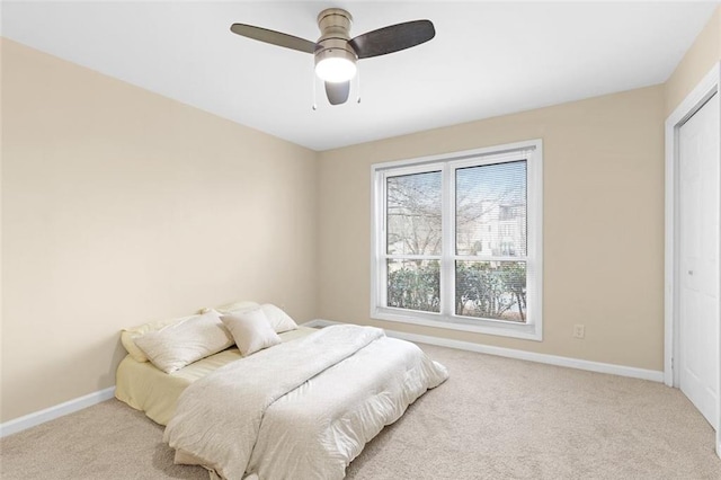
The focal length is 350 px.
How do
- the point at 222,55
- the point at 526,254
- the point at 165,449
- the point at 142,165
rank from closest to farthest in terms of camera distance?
1. the point at 165,449
2. the point at 222,55
3. the point at 142,165
4. the point at 526,254

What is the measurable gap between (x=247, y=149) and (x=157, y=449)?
2.99 m

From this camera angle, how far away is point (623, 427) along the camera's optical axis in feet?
7.57

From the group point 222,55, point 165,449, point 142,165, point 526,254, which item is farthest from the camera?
point 526,254

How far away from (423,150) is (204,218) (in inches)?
102

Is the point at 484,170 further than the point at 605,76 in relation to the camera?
Yes

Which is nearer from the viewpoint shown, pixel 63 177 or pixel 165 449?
pixel 165 449

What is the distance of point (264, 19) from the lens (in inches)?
84.1

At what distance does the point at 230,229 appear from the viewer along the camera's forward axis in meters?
3.84

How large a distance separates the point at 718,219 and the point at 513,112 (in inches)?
78.8

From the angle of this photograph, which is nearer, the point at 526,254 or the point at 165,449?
the point at 165,449

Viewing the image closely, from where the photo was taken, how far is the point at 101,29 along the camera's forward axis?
222cm

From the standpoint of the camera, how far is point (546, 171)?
11.5 feet

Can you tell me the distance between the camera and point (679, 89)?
2.67 m

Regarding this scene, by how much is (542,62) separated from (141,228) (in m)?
3.53

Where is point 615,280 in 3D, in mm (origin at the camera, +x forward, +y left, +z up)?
(3189, -2342, -367)

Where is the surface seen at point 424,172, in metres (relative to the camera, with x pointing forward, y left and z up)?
(4.36, -0.80, 0.84)

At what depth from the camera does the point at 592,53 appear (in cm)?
251

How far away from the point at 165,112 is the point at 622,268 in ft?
14.5

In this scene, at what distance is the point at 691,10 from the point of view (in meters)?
2.05

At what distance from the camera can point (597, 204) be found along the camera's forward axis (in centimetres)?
326

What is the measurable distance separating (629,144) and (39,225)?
4.77 metres

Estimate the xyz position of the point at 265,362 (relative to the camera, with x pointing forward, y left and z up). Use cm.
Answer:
(236, 65, -83)
